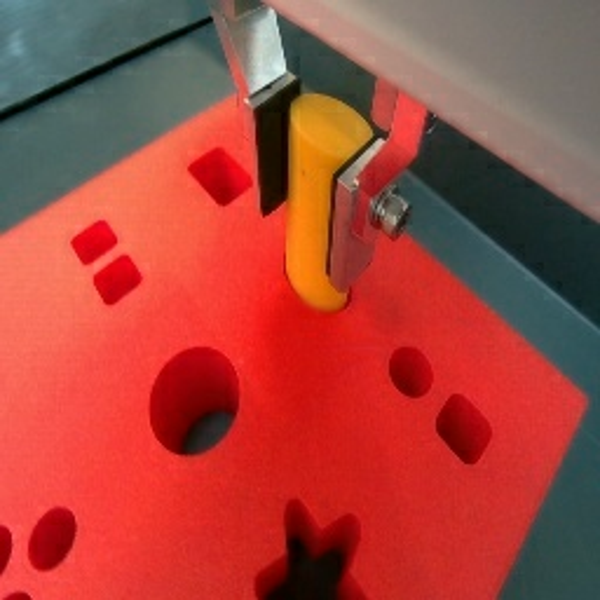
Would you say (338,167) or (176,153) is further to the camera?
(176,153)

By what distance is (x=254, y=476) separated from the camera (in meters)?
0.130

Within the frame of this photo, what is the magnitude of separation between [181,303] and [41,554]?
3.27 inches

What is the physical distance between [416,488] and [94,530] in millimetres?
110

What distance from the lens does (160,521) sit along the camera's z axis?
122 millimetres

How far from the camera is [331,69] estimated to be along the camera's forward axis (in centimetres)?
31.7

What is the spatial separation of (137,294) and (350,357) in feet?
0.319

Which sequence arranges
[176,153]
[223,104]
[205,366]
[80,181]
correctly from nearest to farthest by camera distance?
[205,366] < [176,153] < [223,104] < [80,181]

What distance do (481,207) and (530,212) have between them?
30mm

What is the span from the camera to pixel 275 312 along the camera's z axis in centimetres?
16.1

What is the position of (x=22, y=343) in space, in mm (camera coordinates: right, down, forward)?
(-114, 14, 152)

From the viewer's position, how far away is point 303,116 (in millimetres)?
128

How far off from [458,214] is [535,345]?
0.086 metres

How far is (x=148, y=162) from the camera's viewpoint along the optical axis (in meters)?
0.206

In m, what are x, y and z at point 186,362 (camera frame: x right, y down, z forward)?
(-0.045, 0.020, 0.155)

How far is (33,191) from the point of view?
0.268m

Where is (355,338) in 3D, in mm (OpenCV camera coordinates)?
(26, 12, 156)

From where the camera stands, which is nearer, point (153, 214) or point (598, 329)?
point (153, 214)

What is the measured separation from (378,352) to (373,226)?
5.3 cm

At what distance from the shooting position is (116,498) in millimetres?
125

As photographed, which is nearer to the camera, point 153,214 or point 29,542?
point 29,542

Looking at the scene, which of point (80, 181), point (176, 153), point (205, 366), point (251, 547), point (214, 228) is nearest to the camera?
point (251, 547)

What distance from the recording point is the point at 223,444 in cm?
13.5
